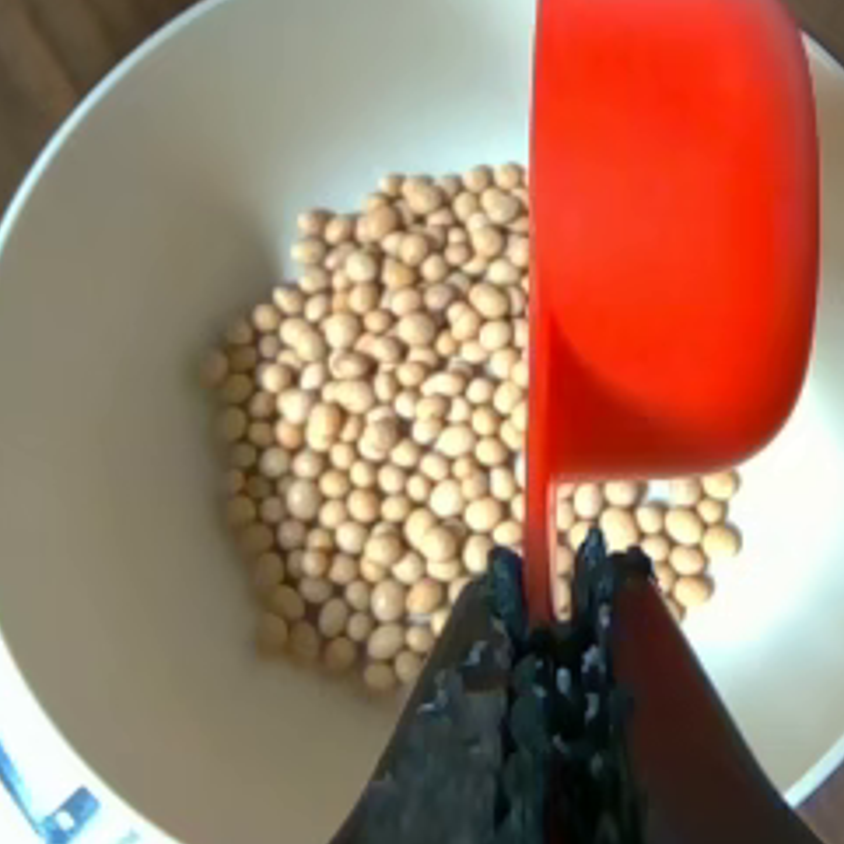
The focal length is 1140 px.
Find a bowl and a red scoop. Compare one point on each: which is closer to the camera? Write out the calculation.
Bowl: at (99, 390), depth ≈ 21.7 cm
Red scoop: at (667, 208), depth ≈ 9.5 cm
Compare the depths: 9.5 < 21.7
Answer: red scoop
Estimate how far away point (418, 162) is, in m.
0.258
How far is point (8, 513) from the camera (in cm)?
18.9
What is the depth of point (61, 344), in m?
0.209
